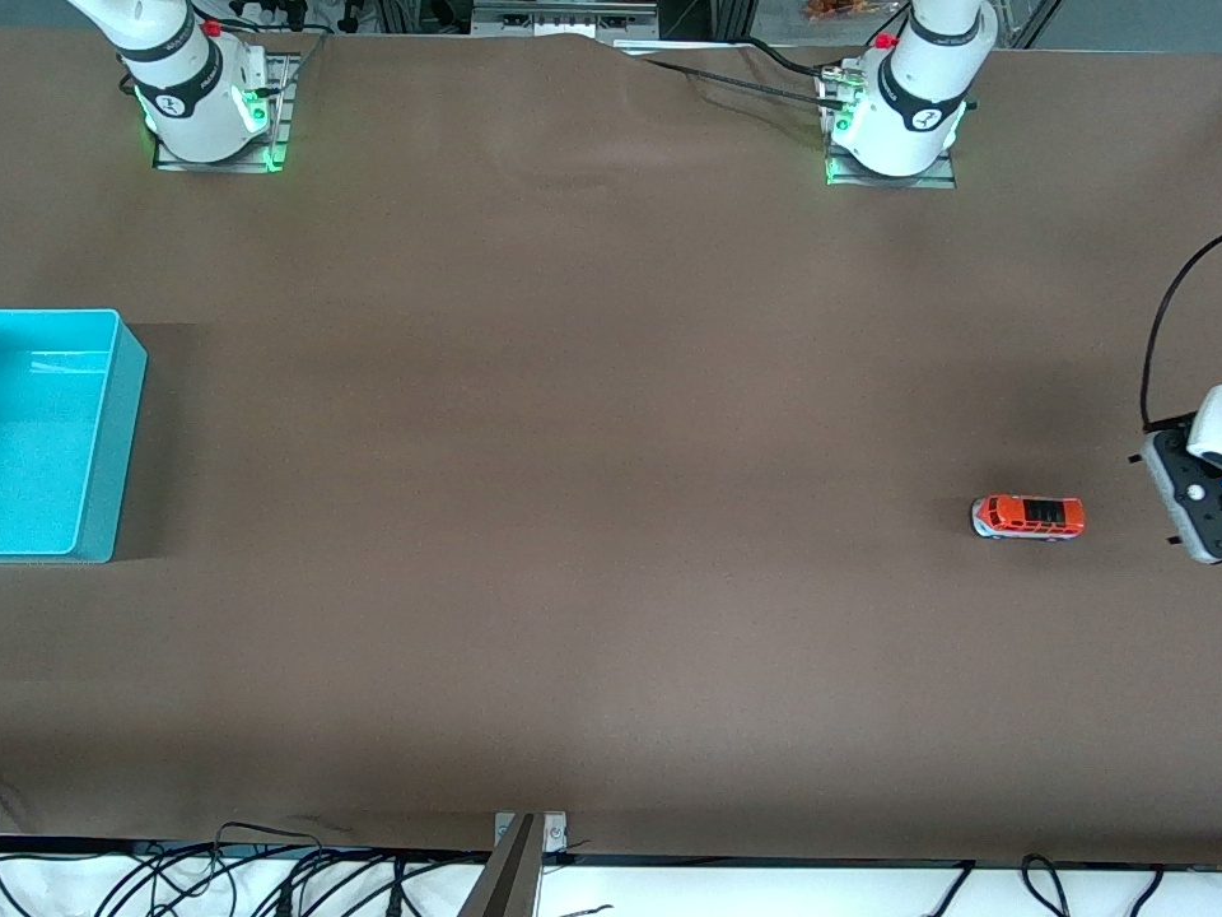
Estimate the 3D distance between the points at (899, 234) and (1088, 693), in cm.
66.1
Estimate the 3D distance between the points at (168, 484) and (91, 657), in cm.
23.2
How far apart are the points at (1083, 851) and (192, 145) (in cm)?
148.7
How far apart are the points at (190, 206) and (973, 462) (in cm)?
116.5
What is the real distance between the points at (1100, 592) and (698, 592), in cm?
51.0
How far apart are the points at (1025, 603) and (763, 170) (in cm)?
70.5
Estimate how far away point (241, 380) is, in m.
1.14
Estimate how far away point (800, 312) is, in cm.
117.5
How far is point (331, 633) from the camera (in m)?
1.03
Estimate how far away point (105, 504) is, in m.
1.05
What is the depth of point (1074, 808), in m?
0.97
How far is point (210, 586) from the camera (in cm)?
104.5
